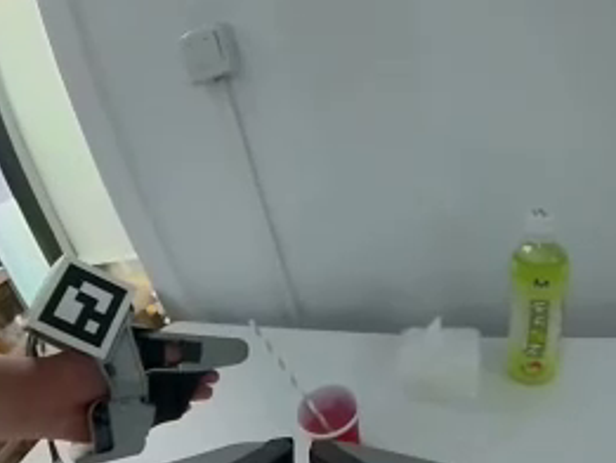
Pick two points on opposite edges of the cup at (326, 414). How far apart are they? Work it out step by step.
Physical size ~ 6.5 cm
Endpoints: (298, 414), (357, 414)
Apparent size = 357 - 298 = 59 px
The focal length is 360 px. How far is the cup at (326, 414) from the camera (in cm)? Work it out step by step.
Depth = focal length * physical size / apparent size = 360 * 6.5 / 59 = 39.7 cm
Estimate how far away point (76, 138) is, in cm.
106.9
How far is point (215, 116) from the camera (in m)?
0.596
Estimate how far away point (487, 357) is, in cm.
45.3
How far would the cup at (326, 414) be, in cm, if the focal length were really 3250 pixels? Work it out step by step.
Depth = focal length * physical size / apparent size = 3250 * 6.5 / 59 = 358.1 cm
